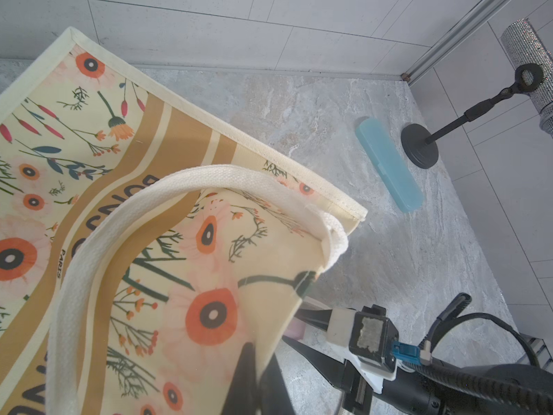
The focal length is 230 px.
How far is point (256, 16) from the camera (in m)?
0.381
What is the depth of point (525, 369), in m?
0.164
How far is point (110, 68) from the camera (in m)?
0.293
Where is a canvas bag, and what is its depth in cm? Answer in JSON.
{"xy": [84, 136], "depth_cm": 28.8}
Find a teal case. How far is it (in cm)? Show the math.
Position in the image: (397, 177)
Edge pixels: (364, 120), (415, 209)
Span in the image = √((415 - 364)² + (209 - 120)²) = 103 px
Real span ≈ 22.3 cm
Depth = focal length · real span / span in the image = 230 · 22.3 / 103 = 49.8 cm
